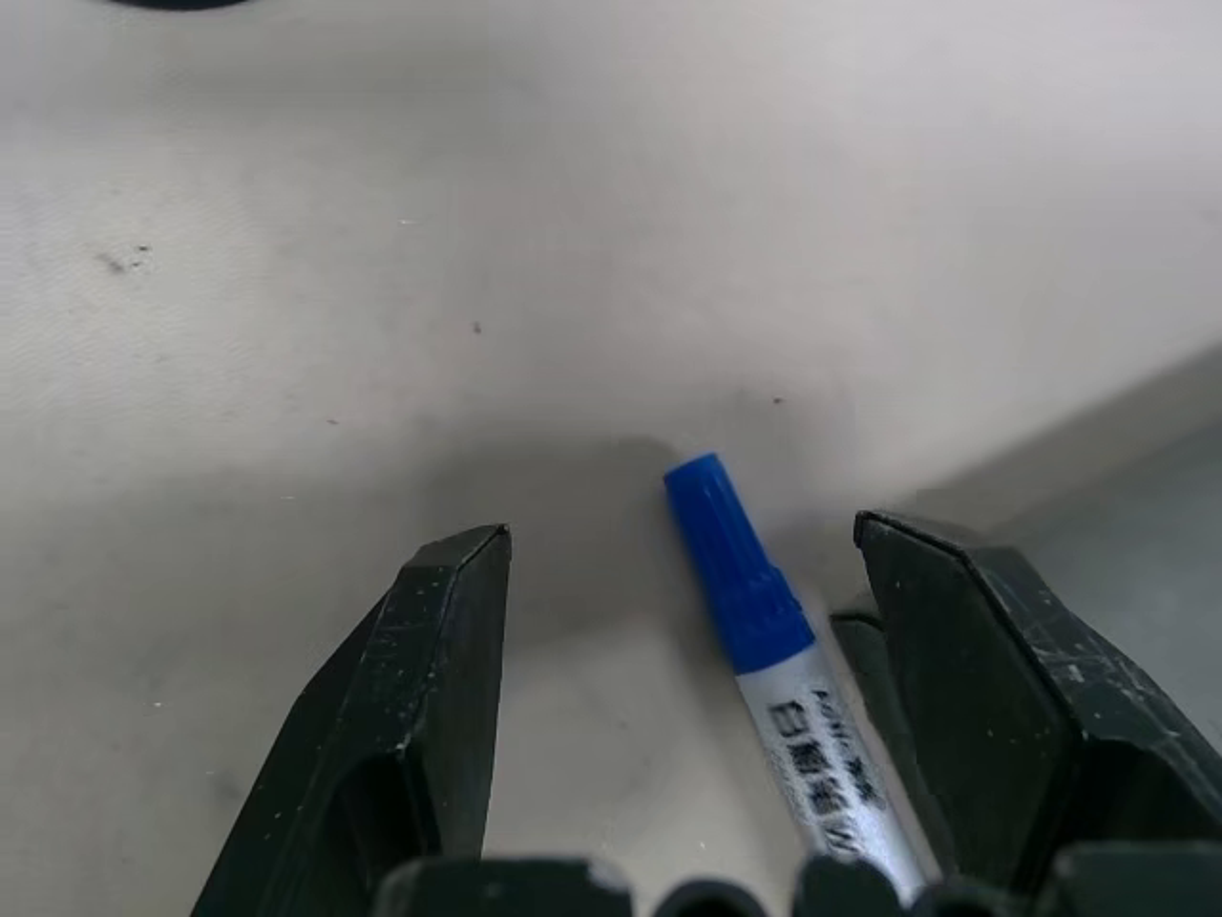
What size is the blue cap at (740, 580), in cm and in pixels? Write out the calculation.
Physical span ≈ 3.2 cm
Opposite edges: (686, 462), (778, 662)
Span in the image = √((778 − 686)² + (662 − 462)²) = 220 px
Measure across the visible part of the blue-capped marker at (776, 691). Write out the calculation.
Physical span ≈ 1.3 cm
Opposite edges: (747, 705), (830, 667)
Span in the image = √((830 − 747)² + (705 − 667)²) = 91 px
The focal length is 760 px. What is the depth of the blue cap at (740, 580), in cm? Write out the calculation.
Distance from the camera = focal length × physical span / span in the image = 760 × 3.2 / 220 = 11.1 cm
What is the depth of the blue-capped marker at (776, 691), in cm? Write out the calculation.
Distance from the camera = focal length × physical span / span in the image = 760 × 1.3 / 91 = 10.9 cm
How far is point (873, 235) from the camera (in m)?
0.14
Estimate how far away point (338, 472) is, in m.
0.11
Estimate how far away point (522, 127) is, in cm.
12.9
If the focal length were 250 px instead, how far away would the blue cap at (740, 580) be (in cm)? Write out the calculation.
Distance from the camera = focal length × physical span / span in the image = 250 × 3.2 / 220 = 3.6 cm
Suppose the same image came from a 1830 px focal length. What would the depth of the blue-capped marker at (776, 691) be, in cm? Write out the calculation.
Distance from the camera = focal length × physical span / span in the image = 1830 × 1.3 / 91 = 26.1 cm
